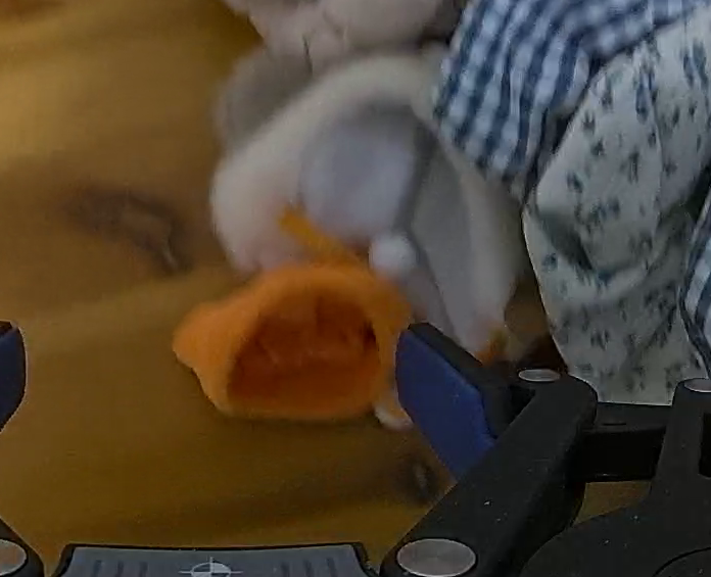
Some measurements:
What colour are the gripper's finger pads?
Dark blue
What is the depth value of the spot at (675, 109), in cm? Return JSON.
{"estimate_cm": 14.9}
Distance between the spot at (391, 43) and the spot at (675, 109) please
(Unit: cm) Return JSON.
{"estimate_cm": 7.6}
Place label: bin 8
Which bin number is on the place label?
Bin 8
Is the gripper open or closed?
The gripper is open.
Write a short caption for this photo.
A robot gripper reaches toward soft toys and patterned fabric on a wooden surface.
From this vantage point, how far off is the spot at (112, 443), in cm? Return JSON.
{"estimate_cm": 20.5}
